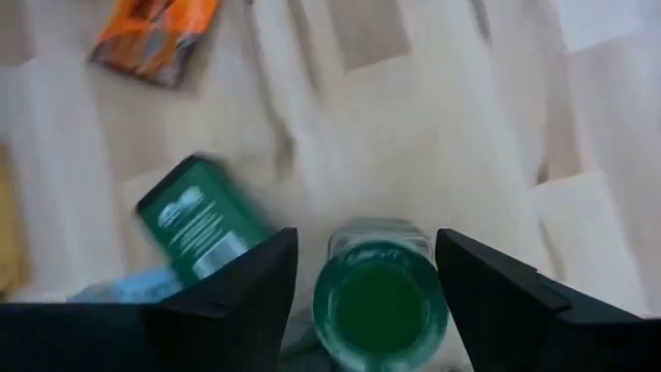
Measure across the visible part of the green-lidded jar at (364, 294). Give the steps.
Physical size ≈ 4.0 cm
Edge pixels: (314, 294), (443, 294)
Size in pixels = 443 - 314 = 129 px
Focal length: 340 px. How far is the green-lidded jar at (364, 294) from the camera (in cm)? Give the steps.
Distance from the camera = focal length × physical size / size in pixels = 340 × 4.0 / 129 = 10.5 cm
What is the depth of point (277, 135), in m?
0.225
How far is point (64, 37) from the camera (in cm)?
25.1
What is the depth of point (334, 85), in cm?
22.1
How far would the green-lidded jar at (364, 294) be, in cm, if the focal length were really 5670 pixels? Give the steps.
Distance from the camera = focal length × physical size / size in pixels = 5670 × 4.0 / 129 = 175.8 cm
